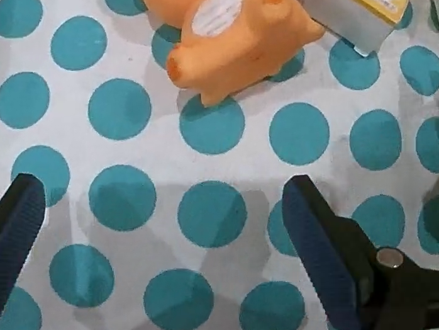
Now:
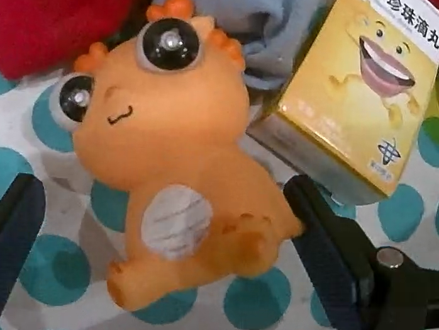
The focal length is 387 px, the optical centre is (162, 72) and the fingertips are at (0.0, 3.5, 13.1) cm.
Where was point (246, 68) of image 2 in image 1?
out of view
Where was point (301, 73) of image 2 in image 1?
out of view
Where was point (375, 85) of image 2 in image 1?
out of view
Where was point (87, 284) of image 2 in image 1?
[148, 119]
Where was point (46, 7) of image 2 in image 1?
out of view
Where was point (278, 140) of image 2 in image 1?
out of view
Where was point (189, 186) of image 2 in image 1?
out of view
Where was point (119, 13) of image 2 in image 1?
out of view
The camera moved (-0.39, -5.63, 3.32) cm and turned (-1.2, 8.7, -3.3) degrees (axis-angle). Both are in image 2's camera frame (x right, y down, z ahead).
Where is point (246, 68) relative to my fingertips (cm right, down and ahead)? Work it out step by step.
Match in image 1: out of view, so can't triangulate
Depth by eye ≈ 11.8 cm
Right of the camera = (x - centre x) * depth / focal length = (246 - 162) * 11.8 / 387 = 2.6 cm
Down from the camera = (y - centre y) * depth / focal length = (68 - 72) * 11.8 / 387 = -0.1 cm
From the fingertips = (right, down, depth) - fingertips = (2.6, -0.1, 11.8) - (0.0, 3.5, 13.1) = (2.6, -3.6, -1.3) cm
Between the fingers? no
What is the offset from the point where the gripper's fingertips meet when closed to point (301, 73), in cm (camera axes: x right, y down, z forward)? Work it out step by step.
Match in image 1: out of view, so can't triangulate
Depth by eye ≈ 11.3 cm
Right of the camera ≈ 4.3 cm
Down from the camera ≈ 0.1 cm
From the fingertips = (right, down, depth) - fingertips = (4.3, 0.1, 11.3) - (0.0, 3.5, 13.1) = (4.3, -3.4, -1.8) cm
Between the fingers? no
